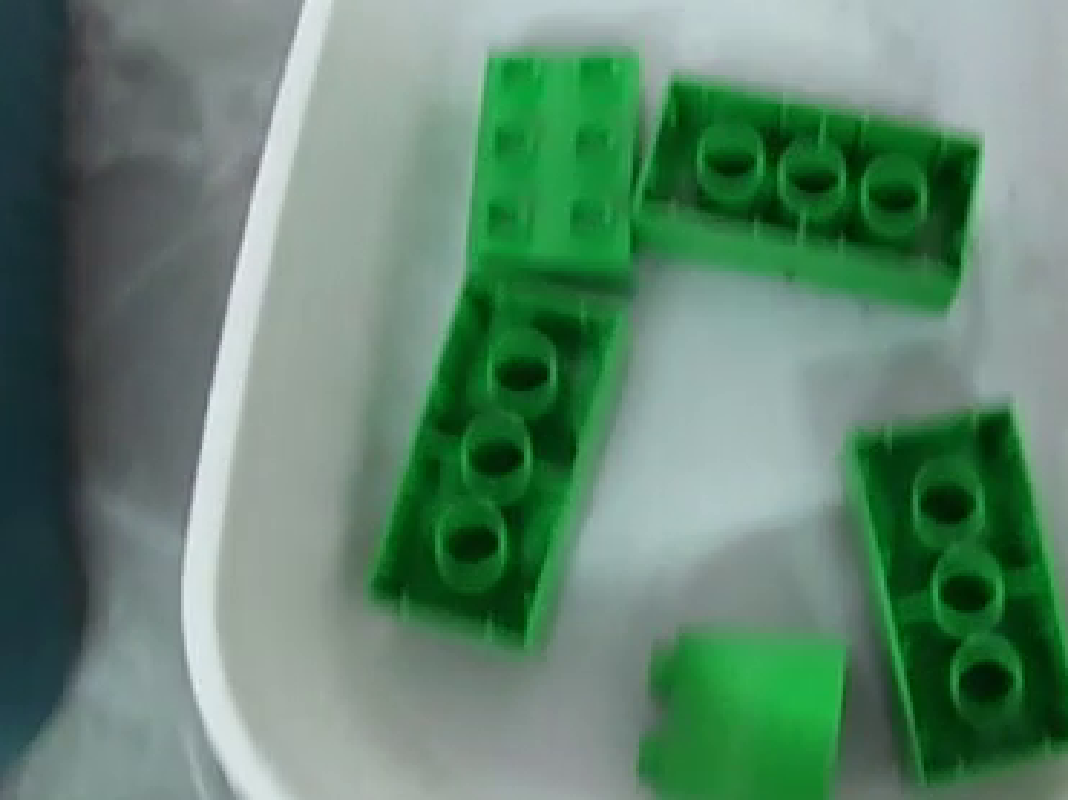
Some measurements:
Horizontal move in the image needed to bring the green brick at (x=954, y=548) to the green curved lego at (x=738, y=746): left.
For the green curved lego at (x=738, y=746) versus the green brick at (x=954, y=548) in the camera frame, the vertical direction is down.
